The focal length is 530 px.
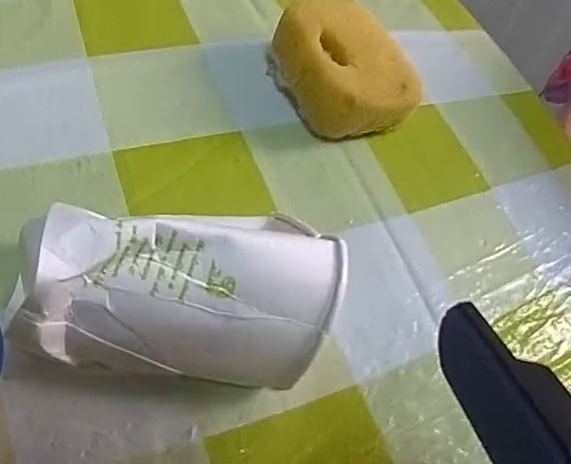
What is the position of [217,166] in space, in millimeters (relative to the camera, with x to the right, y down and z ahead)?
(-27, -26, 212)

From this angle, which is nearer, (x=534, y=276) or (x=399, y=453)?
(x=399, y=453)

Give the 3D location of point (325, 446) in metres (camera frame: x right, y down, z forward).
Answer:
(0.015, 0.071, 0.166)

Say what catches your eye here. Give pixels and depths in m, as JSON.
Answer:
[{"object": "yellow sponge", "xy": [344, 81], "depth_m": 0.216}, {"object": "crushed paper cup", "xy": [181, 302], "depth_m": 0.143}]

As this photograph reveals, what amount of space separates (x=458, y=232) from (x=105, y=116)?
160 mm

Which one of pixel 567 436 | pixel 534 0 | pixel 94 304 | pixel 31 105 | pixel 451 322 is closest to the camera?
pixel 567 436

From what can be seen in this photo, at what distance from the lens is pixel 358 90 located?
216 mm

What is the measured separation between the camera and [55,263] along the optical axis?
0.13 m

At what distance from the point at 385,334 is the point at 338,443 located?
45 millimetres

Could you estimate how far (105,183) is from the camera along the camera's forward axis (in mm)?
193

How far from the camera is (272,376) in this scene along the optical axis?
157mm

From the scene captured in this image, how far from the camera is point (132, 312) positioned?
0.14 meters

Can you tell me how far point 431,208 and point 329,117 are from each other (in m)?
0.06

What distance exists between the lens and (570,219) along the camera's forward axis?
0.26 metres

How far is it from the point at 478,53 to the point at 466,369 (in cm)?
27.2

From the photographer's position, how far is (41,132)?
0.647 feet

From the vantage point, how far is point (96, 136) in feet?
0.67

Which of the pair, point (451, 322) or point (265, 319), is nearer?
point (451, 322)
